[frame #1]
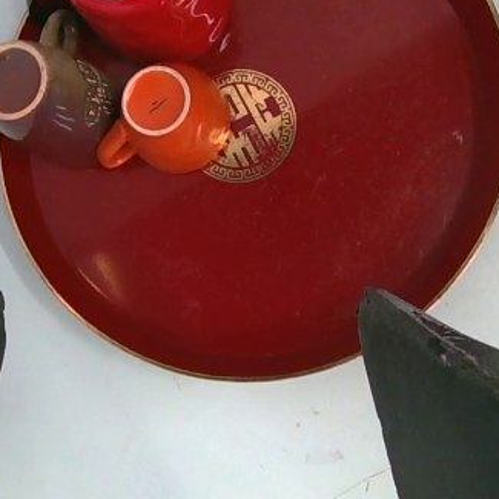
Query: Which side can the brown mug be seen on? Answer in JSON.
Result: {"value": "left"}
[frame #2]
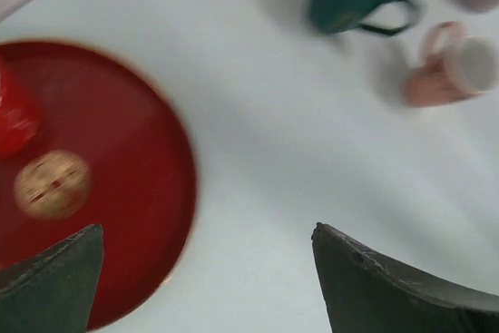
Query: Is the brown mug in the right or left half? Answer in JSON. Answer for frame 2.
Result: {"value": "right"}
